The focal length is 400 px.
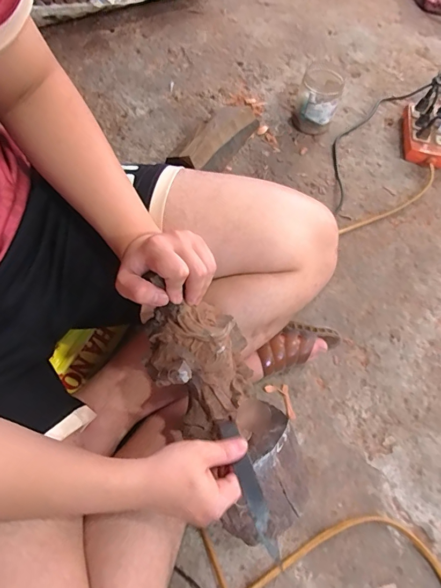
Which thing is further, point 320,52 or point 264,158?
point 320,52

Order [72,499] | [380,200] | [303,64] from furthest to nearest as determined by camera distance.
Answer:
[303,64]
[380,200]
[72,499]

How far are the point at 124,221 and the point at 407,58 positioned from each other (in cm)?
102.0

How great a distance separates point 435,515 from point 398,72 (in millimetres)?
1004

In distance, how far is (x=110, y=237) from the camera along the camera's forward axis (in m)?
0.44

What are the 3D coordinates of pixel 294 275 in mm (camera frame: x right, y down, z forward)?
(93, -23, 494)

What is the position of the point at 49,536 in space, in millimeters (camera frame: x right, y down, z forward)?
(-160, 227, 370)

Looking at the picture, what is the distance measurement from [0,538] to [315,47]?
46.95 inches

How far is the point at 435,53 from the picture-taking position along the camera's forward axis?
106.9 cm

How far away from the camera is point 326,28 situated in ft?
3.51

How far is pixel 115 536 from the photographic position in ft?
1.33

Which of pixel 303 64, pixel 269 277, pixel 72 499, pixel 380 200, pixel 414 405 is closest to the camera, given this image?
pixel 72 499

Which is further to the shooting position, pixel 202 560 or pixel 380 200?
pixel 380 200

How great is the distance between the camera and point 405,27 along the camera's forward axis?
44.16 inches

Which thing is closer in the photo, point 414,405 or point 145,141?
point 414,405

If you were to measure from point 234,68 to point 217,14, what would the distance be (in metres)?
0.20

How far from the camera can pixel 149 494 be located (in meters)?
0.36

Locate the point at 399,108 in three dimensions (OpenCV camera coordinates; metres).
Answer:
(0.432, -0.447, 0.954)

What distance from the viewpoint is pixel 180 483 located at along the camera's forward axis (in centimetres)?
36.1

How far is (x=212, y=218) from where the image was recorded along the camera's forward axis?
18.75 inches

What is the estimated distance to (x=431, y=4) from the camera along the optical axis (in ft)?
3.72

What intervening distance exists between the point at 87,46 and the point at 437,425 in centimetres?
107.5

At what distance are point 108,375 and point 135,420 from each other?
0.07 meters
